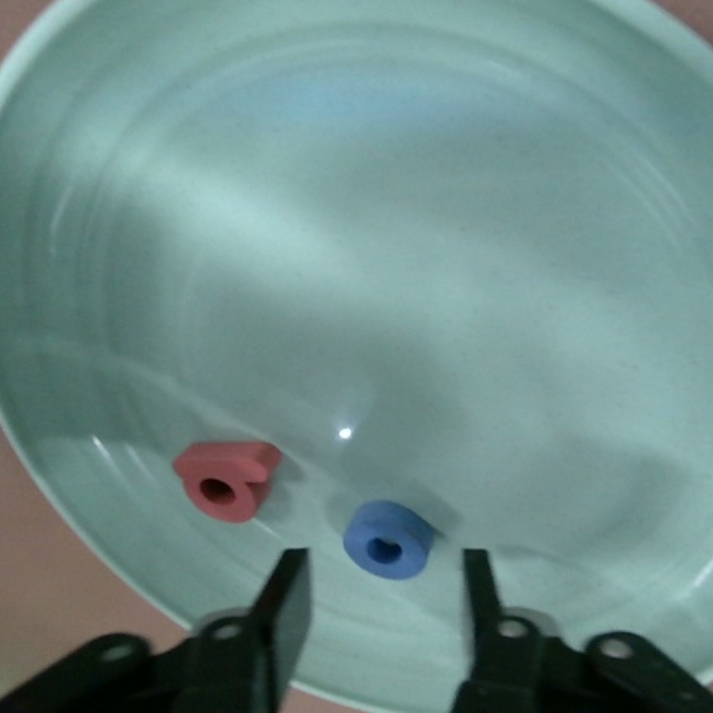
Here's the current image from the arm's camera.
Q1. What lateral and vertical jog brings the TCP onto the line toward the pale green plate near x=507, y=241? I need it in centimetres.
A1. 2.8cm right, 9.0cm up

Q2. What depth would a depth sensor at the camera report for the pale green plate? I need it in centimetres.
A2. 11.9cm

